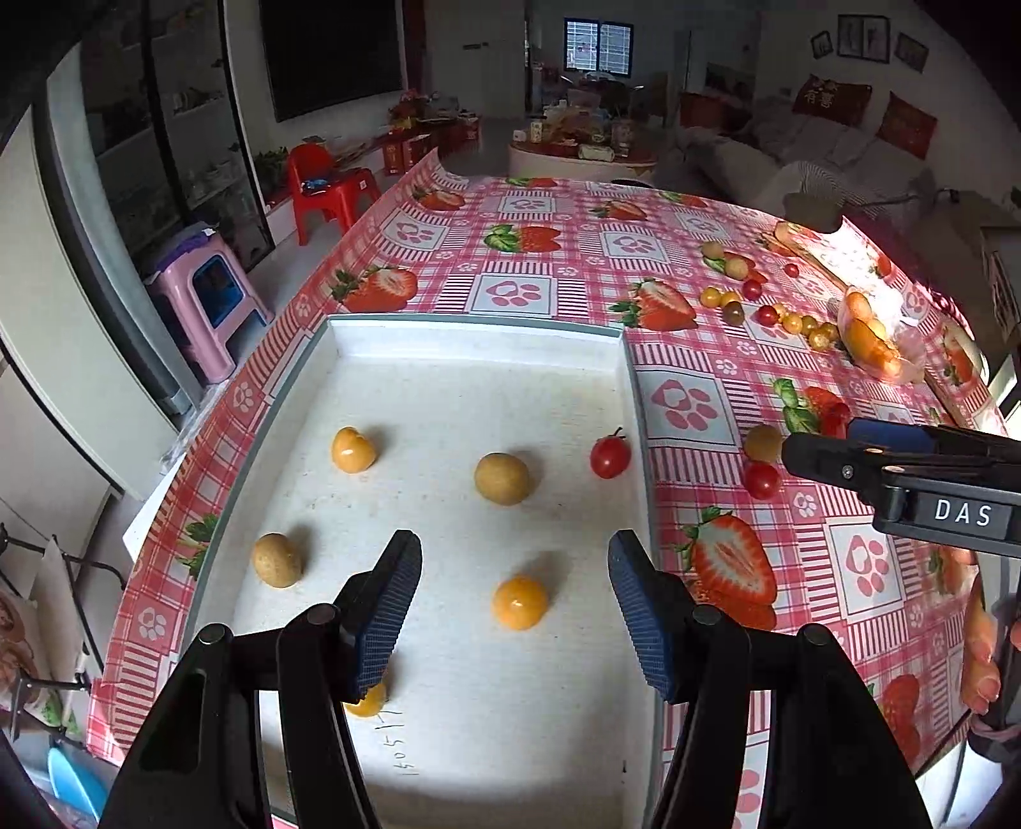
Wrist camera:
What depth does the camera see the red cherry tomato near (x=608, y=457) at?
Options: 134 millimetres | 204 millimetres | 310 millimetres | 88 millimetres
204 millimetres
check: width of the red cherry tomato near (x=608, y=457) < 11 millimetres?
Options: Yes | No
No
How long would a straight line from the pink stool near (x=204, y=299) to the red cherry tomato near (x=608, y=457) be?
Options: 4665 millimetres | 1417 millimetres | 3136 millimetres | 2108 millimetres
1417 millimetres
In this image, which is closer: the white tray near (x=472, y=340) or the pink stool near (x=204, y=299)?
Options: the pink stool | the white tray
the white tray
